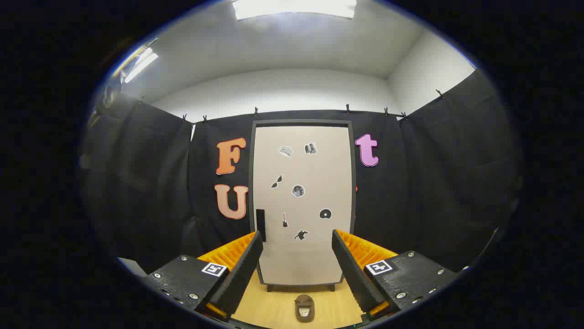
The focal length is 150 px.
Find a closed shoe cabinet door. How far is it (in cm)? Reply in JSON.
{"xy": [302, 205], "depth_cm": 47.5}
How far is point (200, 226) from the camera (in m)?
0.98
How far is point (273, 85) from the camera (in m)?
1.70
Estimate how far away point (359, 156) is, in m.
1.04
